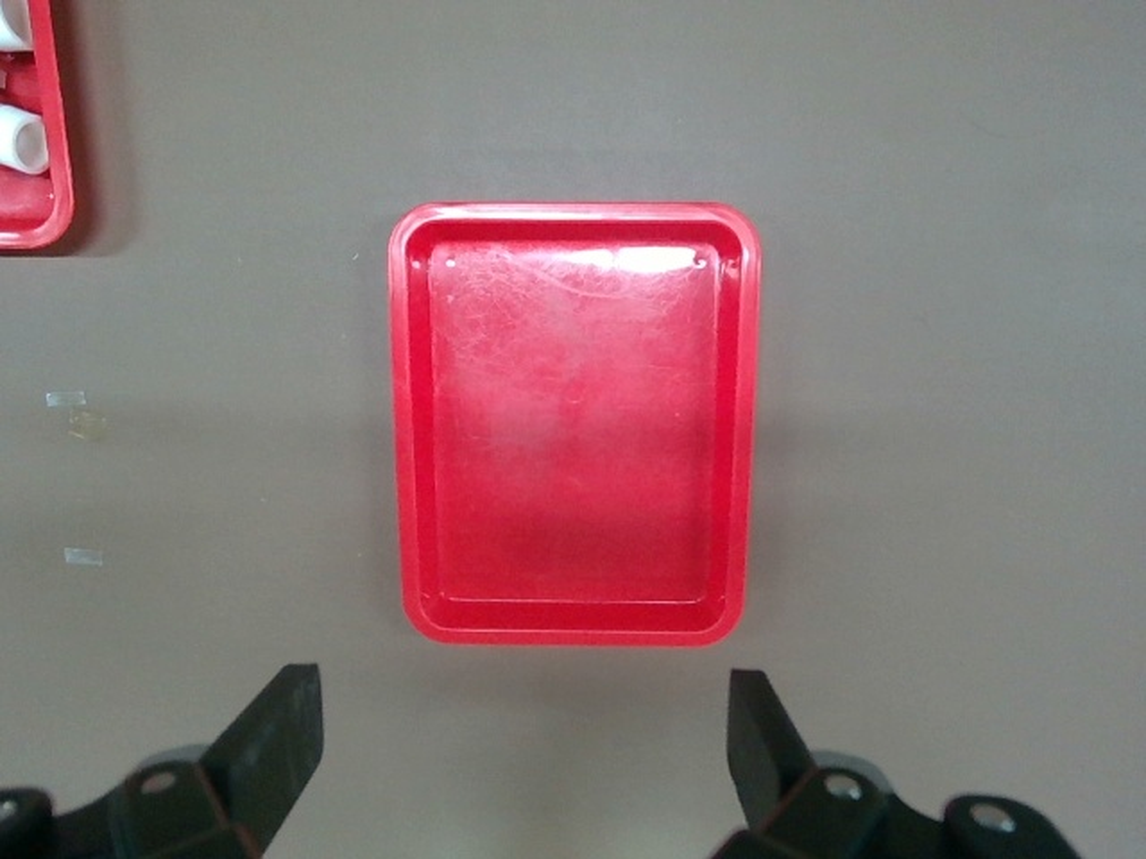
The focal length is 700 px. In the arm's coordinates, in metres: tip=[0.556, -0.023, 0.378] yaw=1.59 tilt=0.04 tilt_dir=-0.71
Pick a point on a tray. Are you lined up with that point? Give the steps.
Tray: at (575, 419)
Going straight down, the gripper lands at: (572, 437)
Gap right in the image: about 0.003 m
Gap up in the image: about 0.014 m
Image right, in the arm's axes = (cos(yaw), sin(yaw)) = (cos(1.59), sin(1.59)) = (-0.019, 1.000)
Image up, in the arm's axes = (-sin(yaw), cos(yaw)) = (-1.000, -0.019)
Move = gap right * image right + gap up * image up = 0.003 * (-0.019, 1.000) + 0.014 * (-1.000, -0.019) = (-0.014, 0.003) m
Target = tip + move = (0.556, -0.023) + (-0.014, 0.003) = (0.542, -0.020) m
Distance to move = sqrt((-0.014)^2 + 0.003^2) = 0.014 m
Lined up (within 0.02 m)? 0.014 < 0.02, so yes
